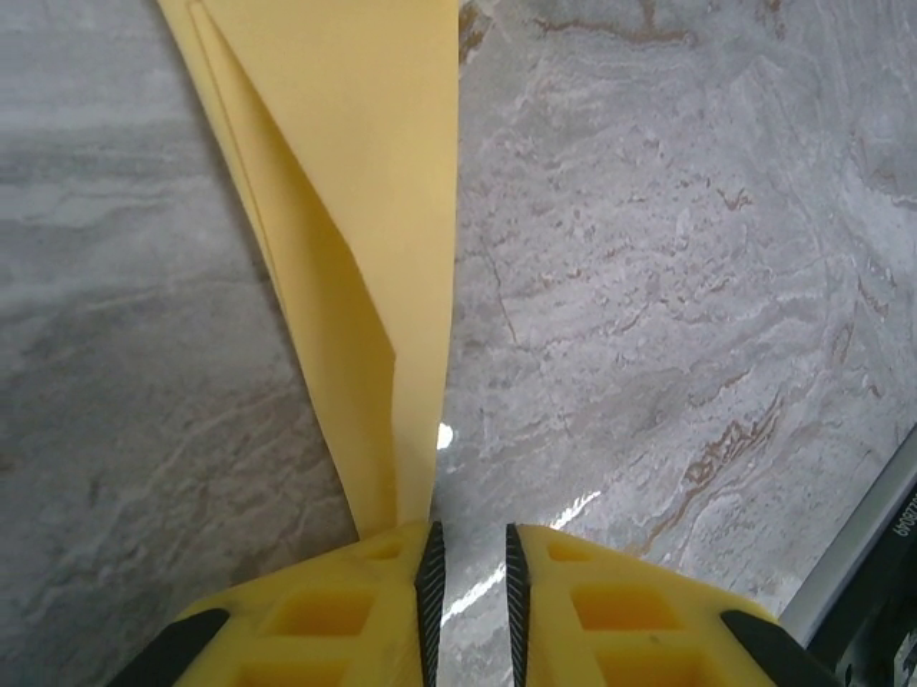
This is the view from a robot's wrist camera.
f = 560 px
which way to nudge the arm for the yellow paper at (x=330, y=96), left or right Left for the yellow paper at (x=330, y=96).
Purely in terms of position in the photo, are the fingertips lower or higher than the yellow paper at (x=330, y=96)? In the photo, the fingertips appear lower than the yellow paper at (x=330, y=96).
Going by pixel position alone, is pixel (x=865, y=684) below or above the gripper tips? Pixel (x=865, y=684) appears below the gripper tips in the photo.
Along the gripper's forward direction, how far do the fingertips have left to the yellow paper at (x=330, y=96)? Still 0.4 inches.
